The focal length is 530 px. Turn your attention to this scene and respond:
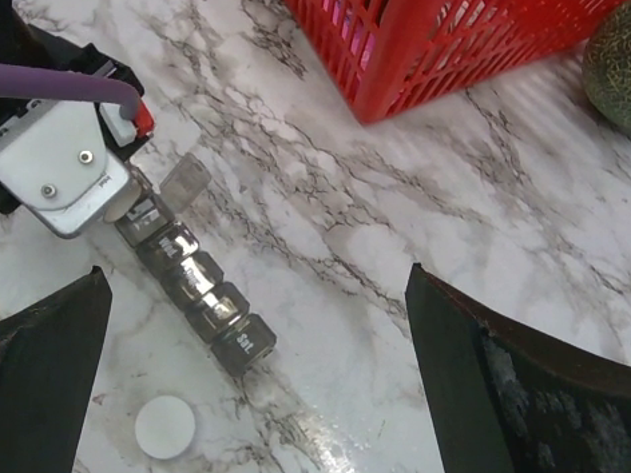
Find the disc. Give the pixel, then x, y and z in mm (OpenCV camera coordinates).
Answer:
(165, 428), at (-97, 124, 336)

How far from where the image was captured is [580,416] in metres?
0.07

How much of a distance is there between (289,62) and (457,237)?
208 mm

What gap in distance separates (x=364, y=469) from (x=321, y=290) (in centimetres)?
12.4

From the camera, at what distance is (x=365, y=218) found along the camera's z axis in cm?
41.7

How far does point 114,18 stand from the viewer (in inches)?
17.72

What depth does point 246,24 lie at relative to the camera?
18.39 inches

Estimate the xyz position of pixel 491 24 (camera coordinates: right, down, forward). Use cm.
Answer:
(11.8, -14.2, 35.4)

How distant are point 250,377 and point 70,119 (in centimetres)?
22.1

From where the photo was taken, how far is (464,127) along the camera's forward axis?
459 mm

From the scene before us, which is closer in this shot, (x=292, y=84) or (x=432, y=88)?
(x=432, y=88)

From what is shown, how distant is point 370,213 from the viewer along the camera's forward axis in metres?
0.42

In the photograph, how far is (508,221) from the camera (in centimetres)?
43.3

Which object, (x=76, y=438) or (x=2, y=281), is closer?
(x=76, y=438)

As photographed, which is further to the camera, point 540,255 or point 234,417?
point 540,255

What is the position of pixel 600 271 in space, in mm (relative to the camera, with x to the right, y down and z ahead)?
(224, 28, 429)

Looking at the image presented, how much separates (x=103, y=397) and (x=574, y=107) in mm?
458

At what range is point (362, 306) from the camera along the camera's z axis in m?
0.39
